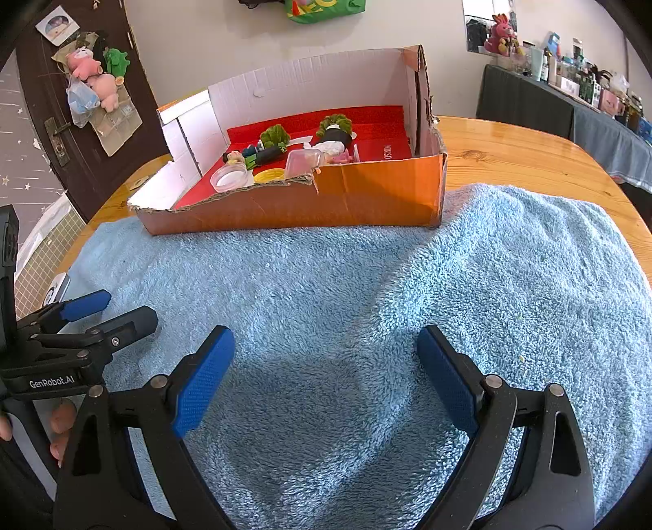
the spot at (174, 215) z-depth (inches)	6.6
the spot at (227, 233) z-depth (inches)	7.4
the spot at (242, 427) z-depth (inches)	3.8
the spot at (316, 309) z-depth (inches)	5.3
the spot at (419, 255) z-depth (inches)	5.0
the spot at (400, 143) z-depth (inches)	9.5
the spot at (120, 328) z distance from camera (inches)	4.2
